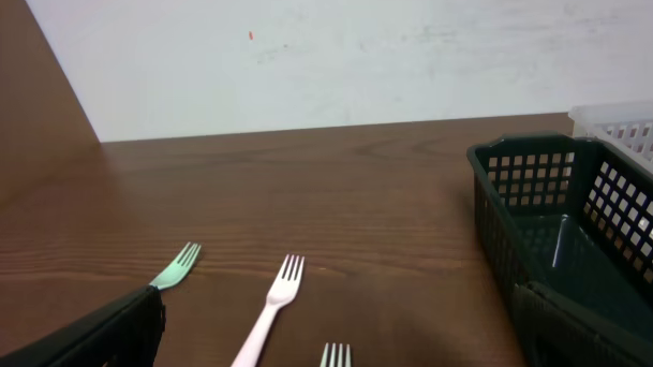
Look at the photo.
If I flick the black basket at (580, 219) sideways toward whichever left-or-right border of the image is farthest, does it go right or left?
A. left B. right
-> A
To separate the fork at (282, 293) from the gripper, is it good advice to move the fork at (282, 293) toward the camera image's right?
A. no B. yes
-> A
